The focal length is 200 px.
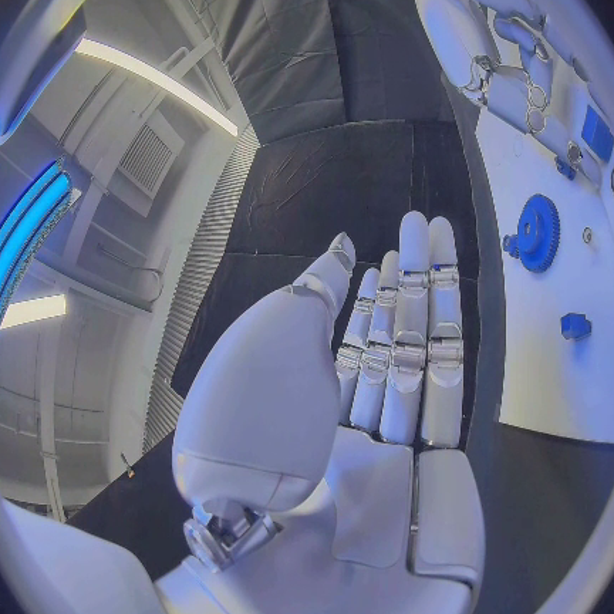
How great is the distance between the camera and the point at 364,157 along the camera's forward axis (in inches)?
35.55

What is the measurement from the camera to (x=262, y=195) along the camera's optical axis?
114.4 cm

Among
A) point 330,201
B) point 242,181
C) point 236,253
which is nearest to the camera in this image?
point 330,201

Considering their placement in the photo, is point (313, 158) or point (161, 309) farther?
point (161, 309)

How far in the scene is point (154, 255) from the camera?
158.0 cm

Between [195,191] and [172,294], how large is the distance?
874 mm

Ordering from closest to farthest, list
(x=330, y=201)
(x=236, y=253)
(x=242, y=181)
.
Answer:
(x=330, y=201), (x=236, y=253), (x=242, y=181)

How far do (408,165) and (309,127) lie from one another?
0.718 m

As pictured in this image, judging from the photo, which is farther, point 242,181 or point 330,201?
point 242,181

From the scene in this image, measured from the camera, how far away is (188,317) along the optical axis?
50.55 inches

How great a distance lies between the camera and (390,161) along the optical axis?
0.838 metres

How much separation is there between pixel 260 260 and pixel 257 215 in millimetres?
268

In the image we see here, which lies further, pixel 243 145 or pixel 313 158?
pixel 243 145

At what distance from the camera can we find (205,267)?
1.324m

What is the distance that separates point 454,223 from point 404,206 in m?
0.230

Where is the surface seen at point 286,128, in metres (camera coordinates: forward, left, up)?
(1.155, 0.152, 1.022)

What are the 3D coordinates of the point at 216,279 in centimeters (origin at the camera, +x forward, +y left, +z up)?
(114.7, 57.5, 14.4)

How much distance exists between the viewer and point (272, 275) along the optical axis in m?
0.969

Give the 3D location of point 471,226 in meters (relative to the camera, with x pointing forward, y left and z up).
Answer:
(0.616, -0.698, 0.281)

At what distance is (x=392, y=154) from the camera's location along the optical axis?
0.842 metres

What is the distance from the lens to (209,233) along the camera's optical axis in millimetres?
1412

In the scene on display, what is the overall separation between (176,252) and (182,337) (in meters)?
0.741

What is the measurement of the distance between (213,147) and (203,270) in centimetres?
126.8
